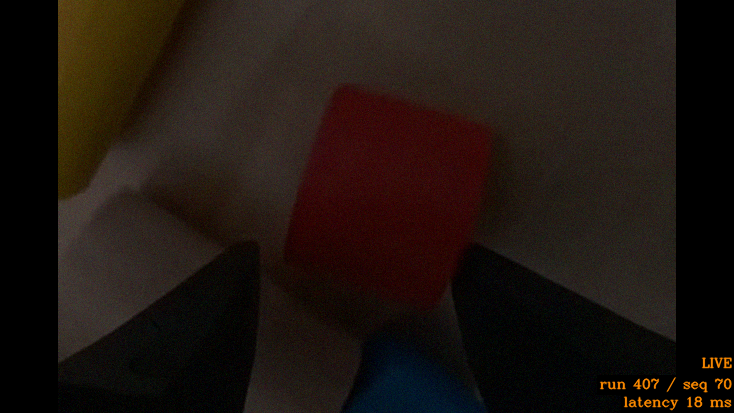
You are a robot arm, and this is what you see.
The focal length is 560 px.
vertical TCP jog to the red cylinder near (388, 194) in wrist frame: 22 mm up
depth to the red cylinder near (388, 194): 91 mm
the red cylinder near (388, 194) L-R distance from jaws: 4 mm right
